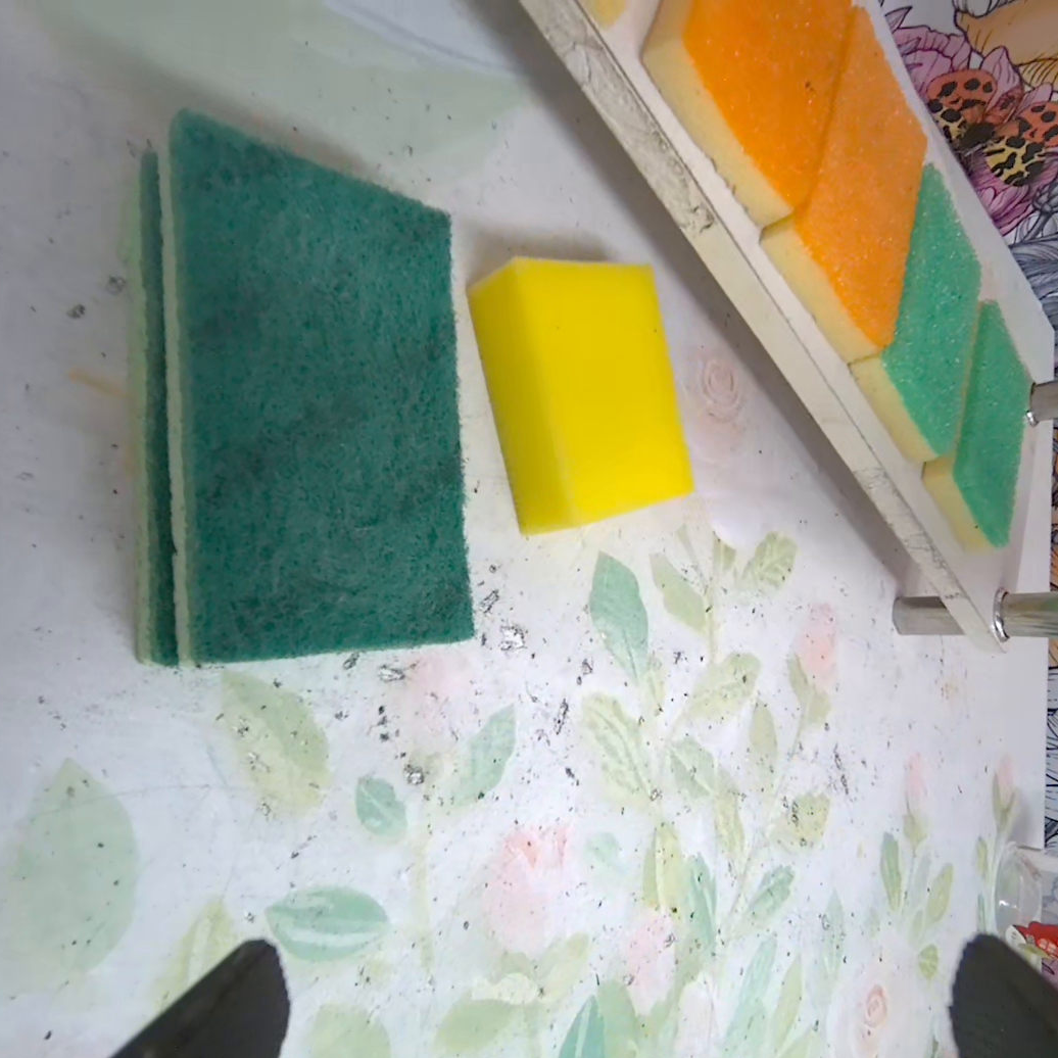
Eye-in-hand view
the dark green sponge near column 311, row 325 width estimate	6.9 centimetres
the orange sponge near column 835, row 248 depth (from camera)	26.1 centimetres
nearer to lens (the yellow foam sponge near column 563, row 321 / the dark green sponge near column 311, row 325)	the dark green sponge
